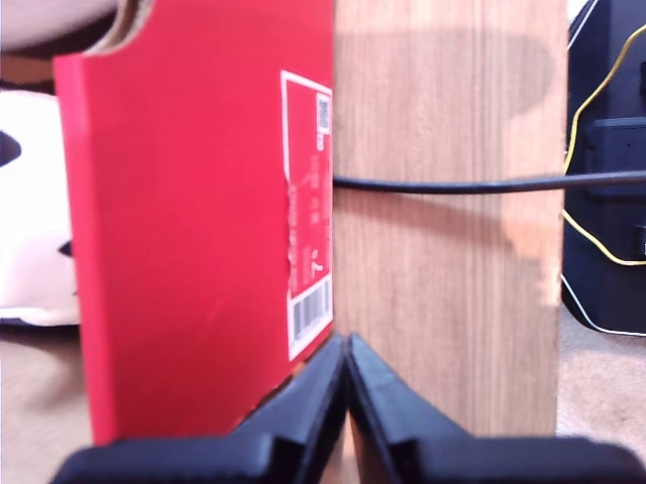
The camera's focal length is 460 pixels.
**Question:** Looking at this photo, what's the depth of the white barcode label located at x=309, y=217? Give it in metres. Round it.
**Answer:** I'd estimate 0.16 m.

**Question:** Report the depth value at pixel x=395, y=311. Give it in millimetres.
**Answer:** Its depth is about 179 mm.

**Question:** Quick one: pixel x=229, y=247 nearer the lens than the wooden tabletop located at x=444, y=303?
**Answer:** Yes.

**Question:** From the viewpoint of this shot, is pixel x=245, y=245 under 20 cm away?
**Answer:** Yes.

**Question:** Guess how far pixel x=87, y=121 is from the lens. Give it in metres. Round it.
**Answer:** Estimated at 0.07 m.

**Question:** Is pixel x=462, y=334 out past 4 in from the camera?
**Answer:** Yes.

